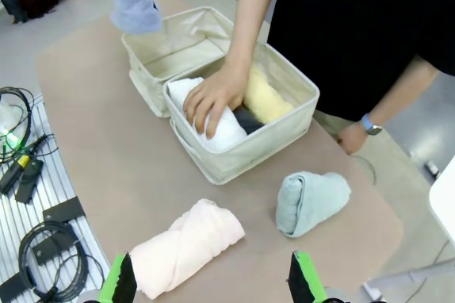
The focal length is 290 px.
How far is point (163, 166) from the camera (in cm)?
65.3
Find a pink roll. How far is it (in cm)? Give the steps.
Position in the image: (187, 248)
Endpoints: (168, 229), (198, 270)
Apparent size = sqrt((198 - 168)^2 + (270 - 229)^2) = 51 px
True size ≈ 9.4 cm
Depth = focal length * true size / apparent size = 290 * 9.4 / 51 = 53.5 cm
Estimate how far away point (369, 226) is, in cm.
58.3
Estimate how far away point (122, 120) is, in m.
0.711
